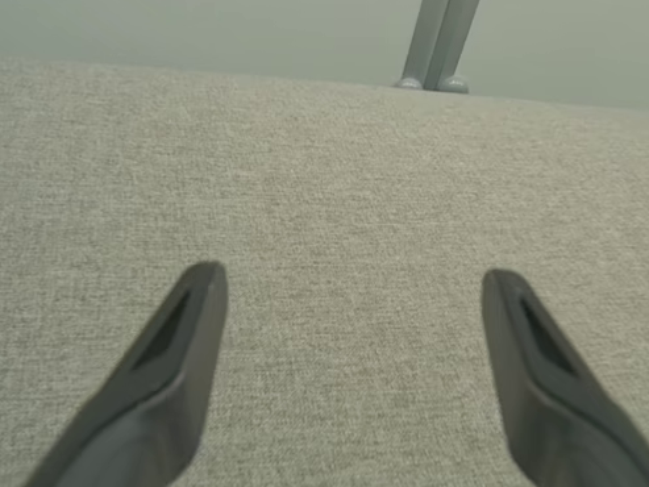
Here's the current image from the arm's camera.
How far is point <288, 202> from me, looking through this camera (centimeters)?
About 25.5 cm.

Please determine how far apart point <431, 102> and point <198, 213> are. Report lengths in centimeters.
About 18.5 cm.

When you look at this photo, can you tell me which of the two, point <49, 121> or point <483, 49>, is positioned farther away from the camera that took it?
Point <483, 49>.

